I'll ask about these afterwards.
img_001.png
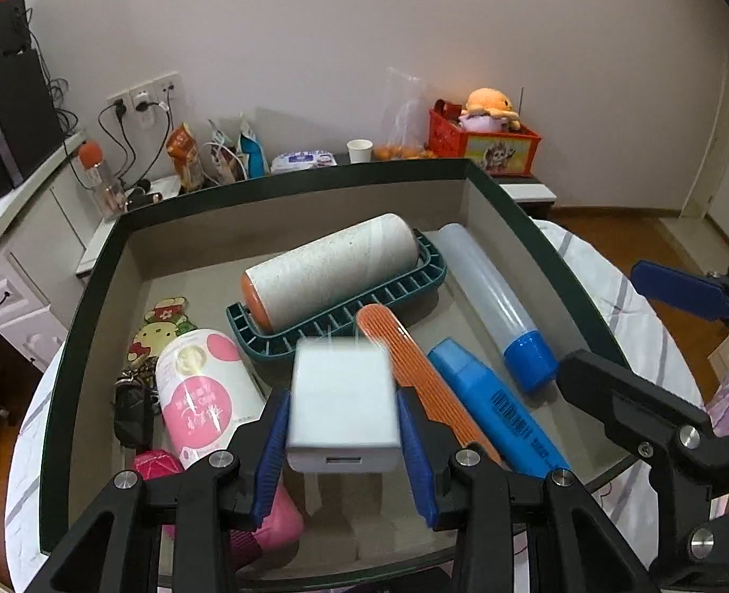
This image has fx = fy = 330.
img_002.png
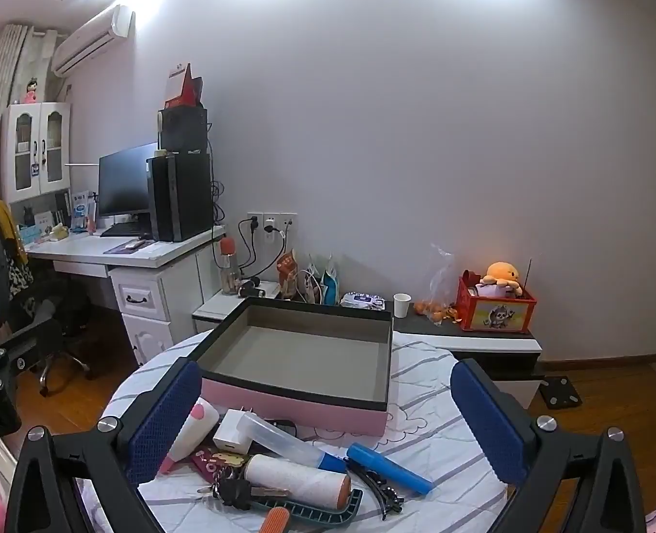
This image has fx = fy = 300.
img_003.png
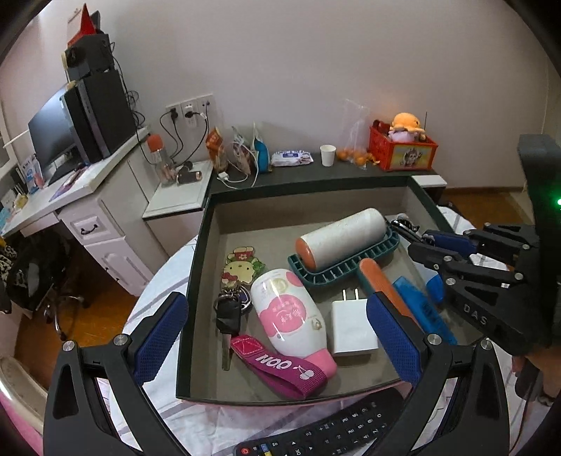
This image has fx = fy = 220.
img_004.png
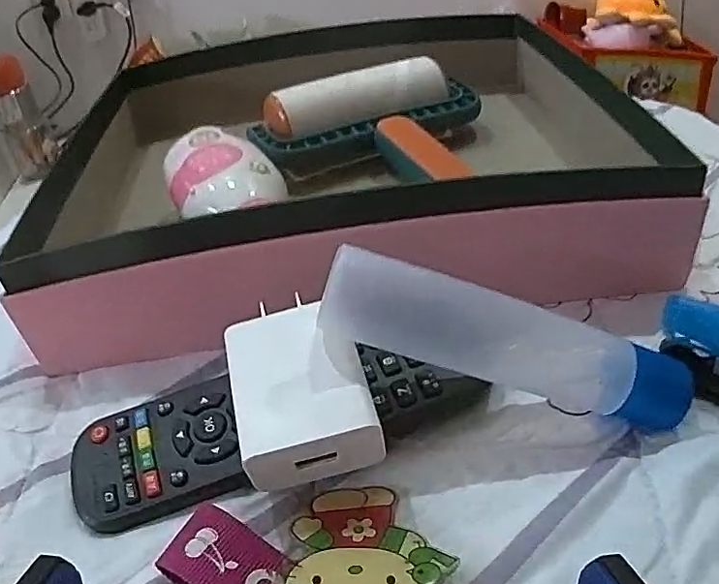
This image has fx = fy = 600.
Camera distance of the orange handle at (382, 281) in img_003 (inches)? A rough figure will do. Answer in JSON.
{"answer_in": 7}
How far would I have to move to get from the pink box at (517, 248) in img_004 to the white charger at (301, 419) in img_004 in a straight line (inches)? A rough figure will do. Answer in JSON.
{"answer_in": 4}
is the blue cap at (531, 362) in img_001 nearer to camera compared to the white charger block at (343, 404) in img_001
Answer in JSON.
{"answer": false}
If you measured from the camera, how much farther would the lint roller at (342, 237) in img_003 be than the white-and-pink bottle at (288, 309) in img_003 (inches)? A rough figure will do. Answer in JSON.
{"answer_in": 2}
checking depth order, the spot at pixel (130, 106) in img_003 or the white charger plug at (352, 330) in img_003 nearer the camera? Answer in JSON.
{"answer": "white charger plug at (352, 330) in img_003"}
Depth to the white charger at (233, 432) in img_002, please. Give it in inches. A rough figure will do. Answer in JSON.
{"answer_in": 11}
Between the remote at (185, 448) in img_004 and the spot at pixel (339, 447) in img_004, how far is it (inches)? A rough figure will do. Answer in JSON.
{"answer_in": 2}
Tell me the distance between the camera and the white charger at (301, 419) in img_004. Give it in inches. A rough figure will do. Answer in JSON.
{"answer_in": 6}
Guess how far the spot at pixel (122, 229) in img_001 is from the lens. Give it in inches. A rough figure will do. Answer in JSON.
{"answer_in": 8}
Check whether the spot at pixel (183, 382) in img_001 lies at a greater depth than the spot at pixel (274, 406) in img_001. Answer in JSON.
{"answer": true}
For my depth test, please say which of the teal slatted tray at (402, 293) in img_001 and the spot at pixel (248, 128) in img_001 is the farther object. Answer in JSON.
{"answer": "spot at pixel (248, 128) in img_001"}
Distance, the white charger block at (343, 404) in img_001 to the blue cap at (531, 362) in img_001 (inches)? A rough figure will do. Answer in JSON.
{"answer_in": 4}
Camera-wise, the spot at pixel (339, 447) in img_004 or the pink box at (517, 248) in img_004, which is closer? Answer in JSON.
{"answer": "spot at pixel (339, 447) in img_004"}
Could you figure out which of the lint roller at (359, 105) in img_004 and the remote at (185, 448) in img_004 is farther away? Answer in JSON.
{"answer": "lint roller"}
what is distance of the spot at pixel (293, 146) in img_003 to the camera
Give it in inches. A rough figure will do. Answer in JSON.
{"answer_in": 40}
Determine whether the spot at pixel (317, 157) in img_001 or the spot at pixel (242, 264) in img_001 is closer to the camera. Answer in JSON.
{"answer": "spot at pixel (242, 264) in img_001"}
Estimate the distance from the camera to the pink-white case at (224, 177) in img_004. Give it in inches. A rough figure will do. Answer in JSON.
{"answer_in": 10}
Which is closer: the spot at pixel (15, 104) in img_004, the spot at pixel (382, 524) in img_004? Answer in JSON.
{"answer": "spot at pixel (382, 524) in img_004"}
